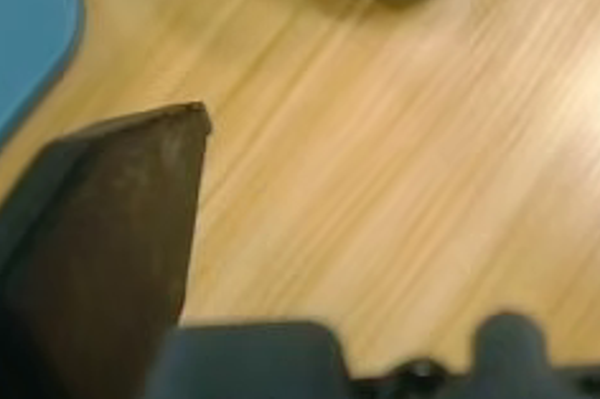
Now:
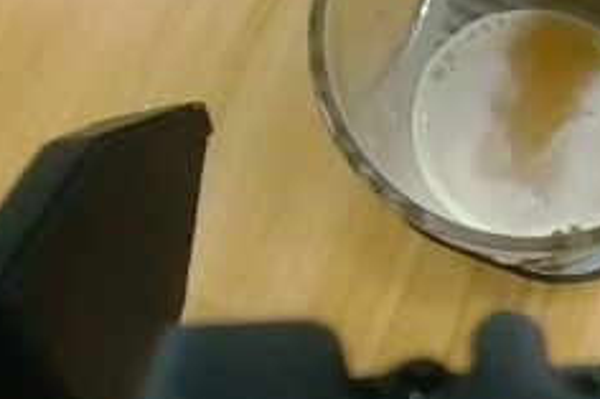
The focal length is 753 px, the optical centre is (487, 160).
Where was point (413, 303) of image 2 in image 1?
out of view
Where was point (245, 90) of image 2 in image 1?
out of view
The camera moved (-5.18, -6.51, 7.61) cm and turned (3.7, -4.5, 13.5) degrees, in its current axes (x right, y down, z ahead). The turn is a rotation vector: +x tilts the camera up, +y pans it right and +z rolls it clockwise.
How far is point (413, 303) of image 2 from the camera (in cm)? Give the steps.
Same point in image 1: out of view, so can't triangulate
Depth ≈ 21.6 cm
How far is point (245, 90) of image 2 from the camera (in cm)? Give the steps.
Same point in image 1: out of view, so can't triangulate
Depth ≈ 23.2 cm
